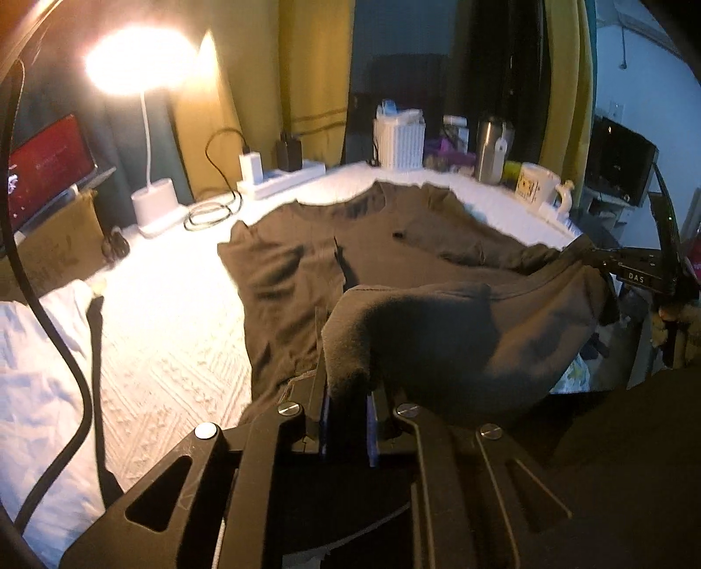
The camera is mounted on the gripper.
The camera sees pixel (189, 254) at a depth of 34.3 cm.
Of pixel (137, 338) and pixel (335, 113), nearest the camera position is pixel (137, 338).
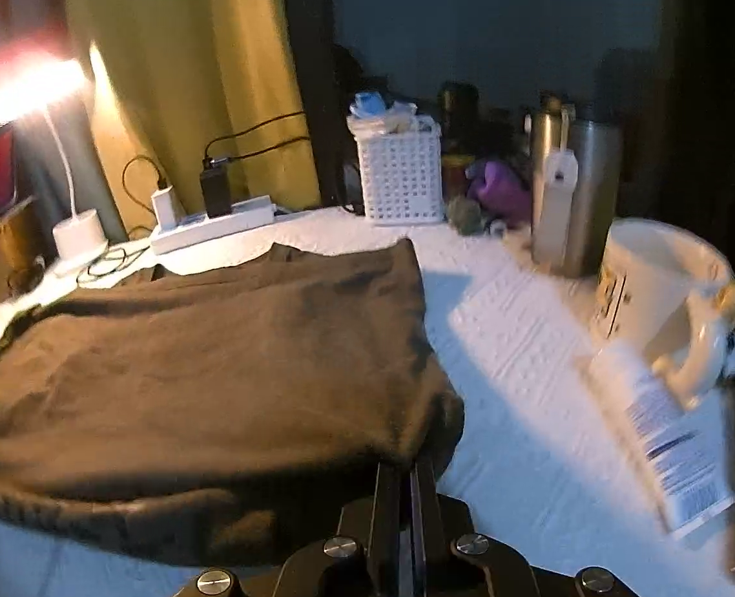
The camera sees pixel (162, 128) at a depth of 50.3 cm.
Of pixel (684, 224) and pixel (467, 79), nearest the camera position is pixel (467, 79).
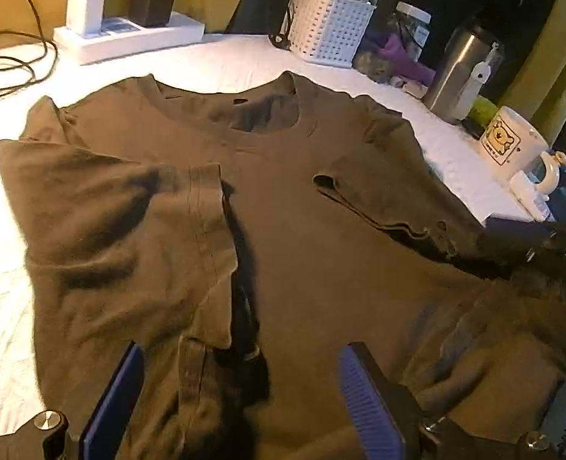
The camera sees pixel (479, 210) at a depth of 38.6 cm.
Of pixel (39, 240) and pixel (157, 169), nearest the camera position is pixel (39, 240).
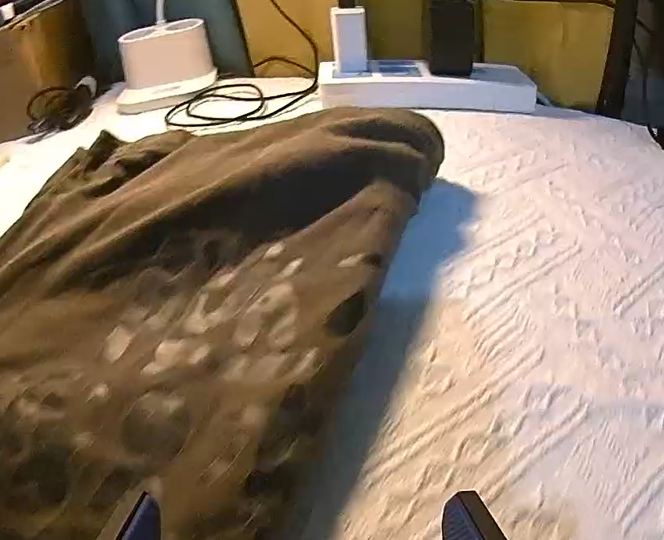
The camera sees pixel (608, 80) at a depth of 38.9 cm.
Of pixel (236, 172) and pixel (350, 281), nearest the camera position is pixel (350, 281).
